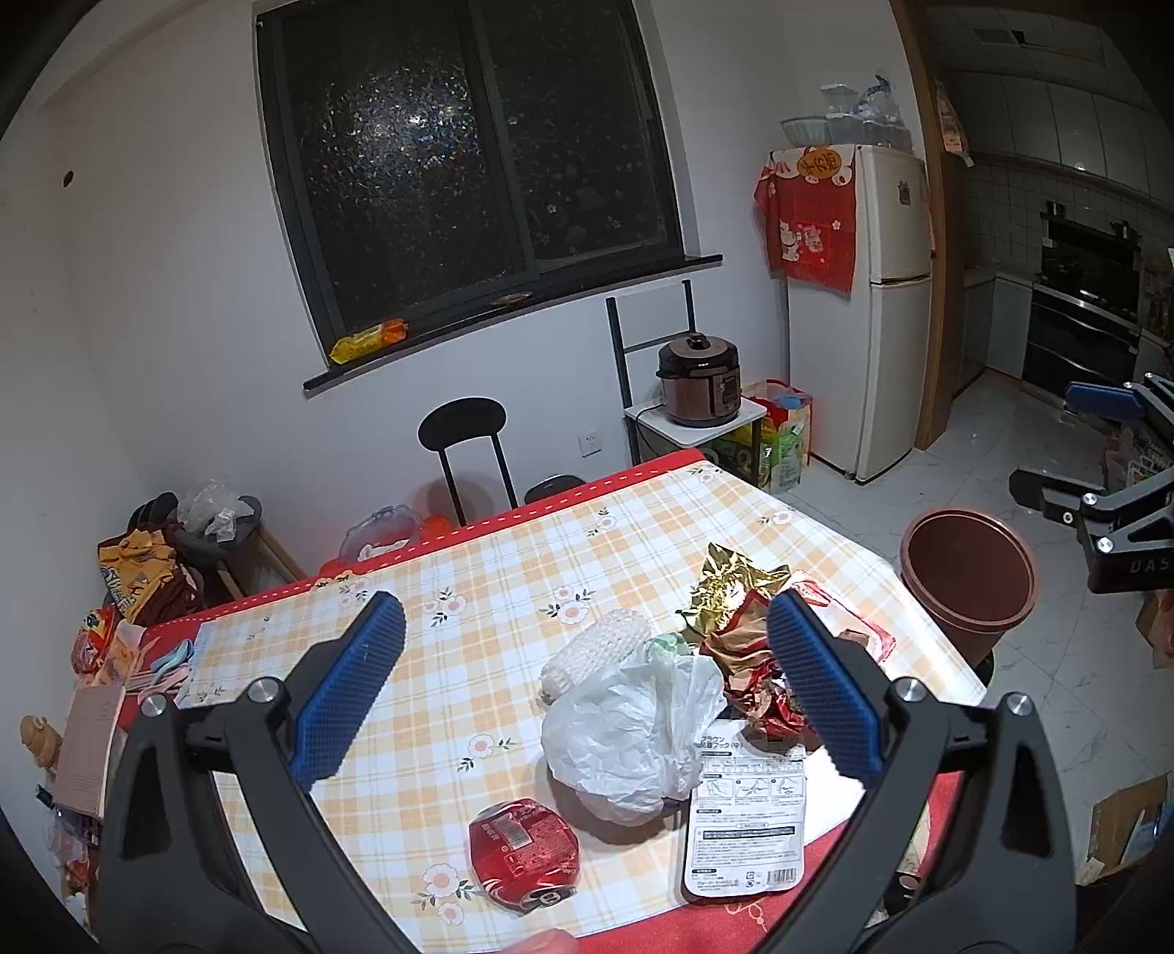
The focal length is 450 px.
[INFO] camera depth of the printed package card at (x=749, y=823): 0.277 m
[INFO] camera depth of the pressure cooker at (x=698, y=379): 1.374 m
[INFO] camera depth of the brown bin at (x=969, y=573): 0.572 m
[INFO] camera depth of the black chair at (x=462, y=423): 1.188 m
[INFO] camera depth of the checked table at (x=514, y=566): 0.656 m
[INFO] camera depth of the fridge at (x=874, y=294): 1.276 m
